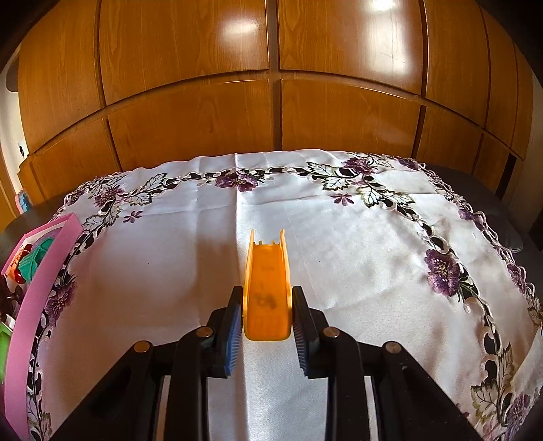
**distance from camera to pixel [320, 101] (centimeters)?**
About 35.5 cm

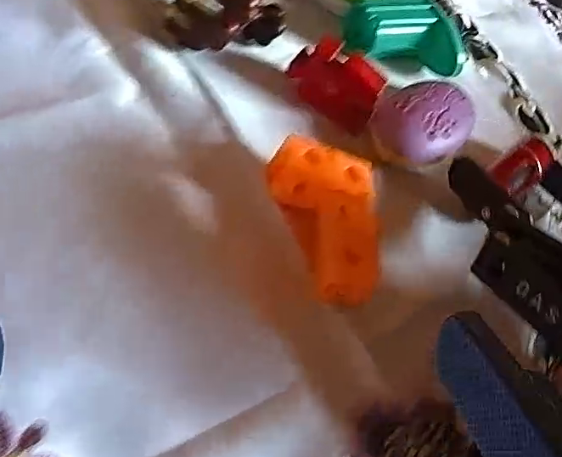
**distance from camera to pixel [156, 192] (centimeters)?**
About 19.8 cm

